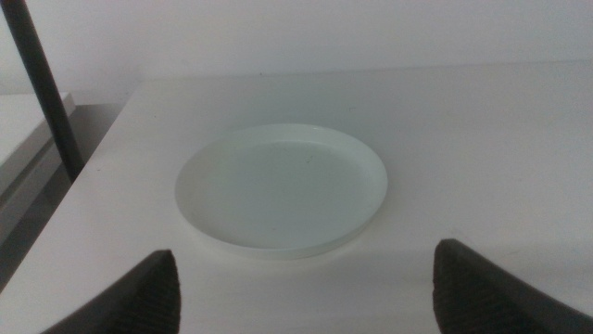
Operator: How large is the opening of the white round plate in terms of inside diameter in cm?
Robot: 17.8 cm
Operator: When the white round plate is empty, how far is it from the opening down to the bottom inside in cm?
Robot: 1.6 cm
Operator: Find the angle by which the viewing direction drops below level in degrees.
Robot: 33 deg
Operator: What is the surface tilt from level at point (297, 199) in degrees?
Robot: 0 deg
